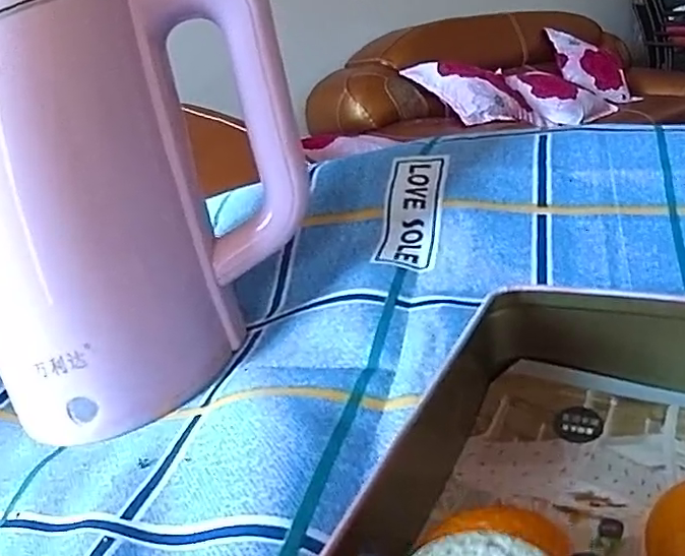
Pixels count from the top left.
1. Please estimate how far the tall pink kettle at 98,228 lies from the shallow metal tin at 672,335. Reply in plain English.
About 24.3 centimeters, straight-line.
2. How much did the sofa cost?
Can't tell from the photo
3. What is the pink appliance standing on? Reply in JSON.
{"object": "pink appliance", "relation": "on", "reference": "tablecloth"}
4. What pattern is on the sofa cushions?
Dark pink flowers on white
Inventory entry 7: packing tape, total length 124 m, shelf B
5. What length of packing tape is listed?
The listed length of packing tape is 124 m.
